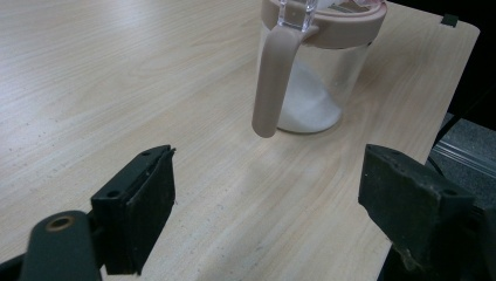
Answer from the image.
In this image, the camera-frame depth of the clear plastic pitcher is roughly 6.1 inches.
